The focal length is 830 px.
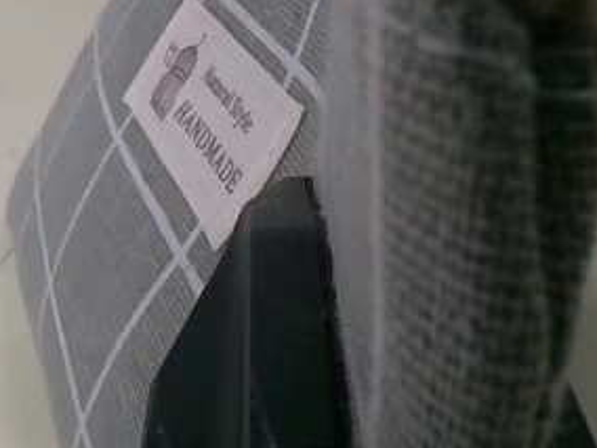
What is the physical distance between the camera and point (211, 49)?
0.135 m

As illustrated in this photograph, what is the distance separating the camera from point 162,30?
15.4cm

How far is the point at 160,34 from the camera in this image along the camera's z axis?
0.154 meters

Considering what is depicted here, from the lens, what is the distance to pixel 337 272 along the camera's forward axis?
0.222 feet

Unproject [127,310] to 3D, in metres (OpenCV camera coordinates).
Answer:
(-0.027, 0.013, 0.133)

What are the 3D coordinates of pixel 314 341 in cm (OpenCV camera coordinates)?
(0.1, 0.9, 6.4)

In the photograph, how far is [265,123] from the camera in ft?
0.380

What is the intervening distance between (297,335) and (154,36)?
0.348 feet

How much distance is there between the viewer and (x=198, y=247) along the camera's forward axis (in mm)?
121

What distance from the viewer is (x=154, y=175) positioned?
0.139 m

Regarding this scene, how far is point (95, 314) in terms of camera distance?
142 millimetres

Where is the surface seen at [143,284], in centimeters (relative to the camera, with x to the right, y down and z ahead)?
(-2.4, 0.9, 13.0)

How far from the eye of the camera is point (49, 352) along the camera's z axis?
15.6cm
